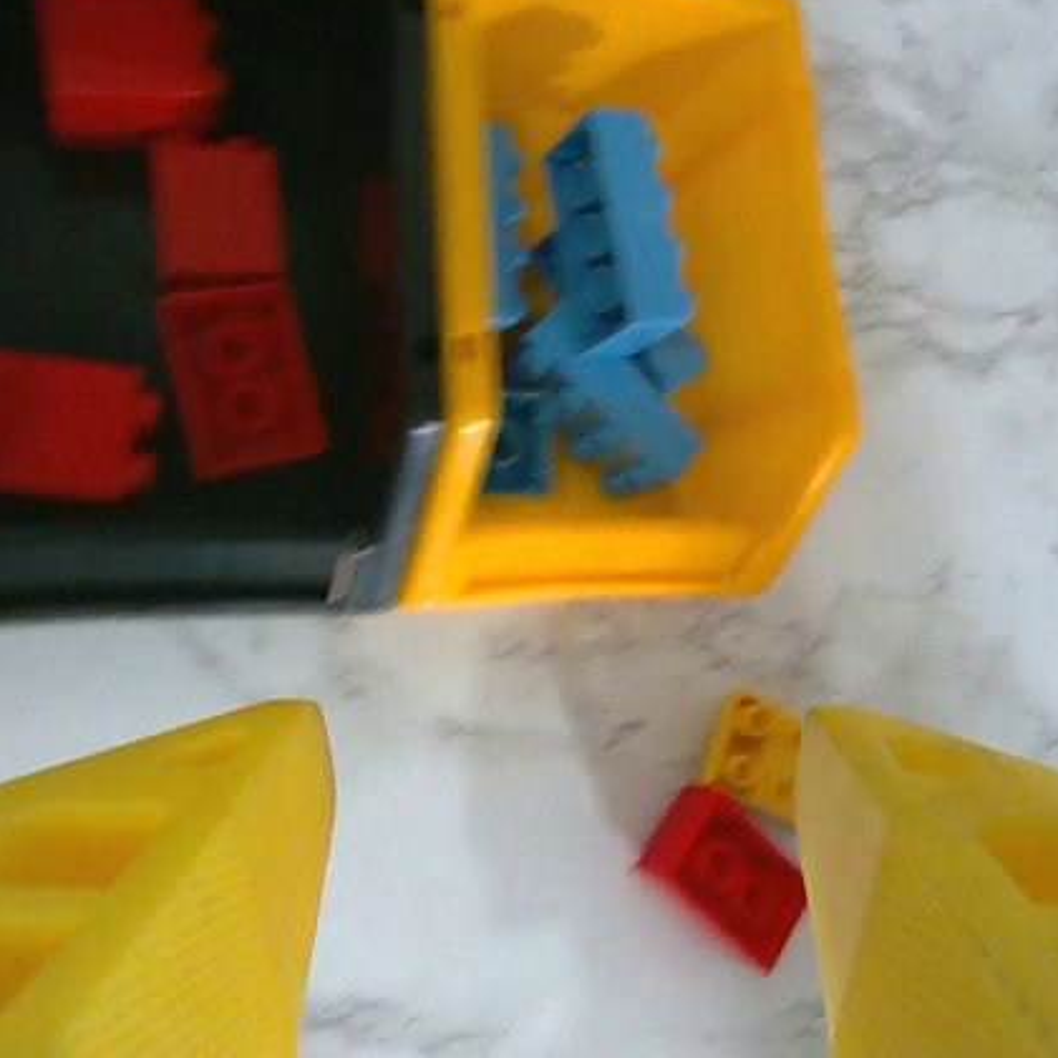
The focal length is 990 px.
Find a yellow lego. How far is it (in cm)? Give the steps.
Pixel: (751, 756)
Endpoints: (745, 799), (778, 707)
Apparent span = sqrt((778 - 745)**2 + (799 - 707)**2) = 98 px
Physical span ~ 3.0 cm
Depth = focal length * physical span / apparent span = 990 * 3.0 / 98 = 30.3 cm
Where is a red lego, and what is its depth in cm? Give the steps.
Pixel: (706, 855)
Endpoints: (665, 818), (795, 925)
Apparent span = sqrt((795 - 665)**2 + (925 - 818)**2) = 168 px
Physical span ~ 5.2 cm
Depth = focal length * physical span / apparent span = 990 * 5.2 / 168 = 30.6 cm
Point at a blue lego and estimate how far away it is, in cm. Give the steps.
Pixel: (613, 258)
Endpoints: (579, 125), (633, 350)
Apparent span = sqrt((633 - 579)**2 + (350 - 125)**2) = 231 px
Physical span ~ 6.7 cm
Depth = focal length * physical span / apparent span = 990 * 6.7 / 231 = 28.7 cm
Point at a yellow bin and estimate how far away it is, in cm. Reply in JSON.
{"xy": [555, 23], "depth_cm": 29.2}
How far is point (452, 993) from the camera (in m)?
0.273
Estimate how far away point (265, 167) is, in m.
0.279
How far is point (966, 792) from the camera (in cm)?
7.3
